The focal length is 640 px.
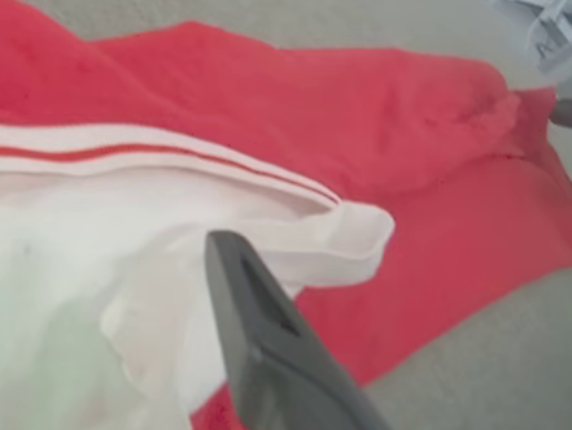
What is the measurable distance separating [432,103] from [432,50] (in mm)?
104

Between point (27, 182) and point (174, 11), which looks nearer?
point (27, 182)

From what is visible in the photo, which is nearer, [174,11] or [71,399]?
[71,399]

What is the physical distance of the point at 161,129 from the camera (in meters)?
0.20

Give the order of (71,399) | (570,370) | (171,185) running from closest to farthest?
(71,399) → (171,185) → (570,370)

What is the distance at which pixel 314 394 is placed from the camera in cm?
7.8

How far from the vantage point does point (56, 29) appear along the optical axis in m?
0.18

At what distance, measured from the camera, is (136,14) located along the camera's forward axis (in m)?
0.25

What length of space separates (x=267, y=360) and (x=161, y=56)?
17.7cm

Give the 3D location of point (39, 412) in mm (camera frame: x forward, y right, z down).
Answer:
(125, -50, 41)

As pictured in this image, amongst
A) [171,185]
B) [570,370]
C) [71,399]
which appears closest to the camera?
[71,399]

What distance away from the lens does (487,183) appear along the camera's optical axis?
0.41 metres

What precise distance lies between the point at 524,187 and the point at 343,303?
0.22 metres

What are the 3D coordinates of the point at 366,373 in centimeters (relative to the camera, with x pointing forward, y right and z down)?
(26.3, 2.9, 6.0)

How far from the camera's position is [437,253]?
0.33 m

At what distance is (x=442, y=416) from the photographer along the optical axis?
299 mm

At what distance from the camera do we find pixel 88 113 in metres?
0.18

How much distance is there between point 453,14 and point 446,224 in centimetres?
26.1

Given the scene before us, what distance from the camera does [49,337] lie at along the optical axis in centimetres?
13.3

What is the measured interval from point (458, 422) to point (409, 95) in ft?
0.54

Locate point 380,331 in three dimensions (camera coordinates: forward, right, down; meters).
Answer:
(0.277, 0.036, 0.047)

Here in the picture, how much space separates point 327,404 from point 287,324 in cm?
1.5
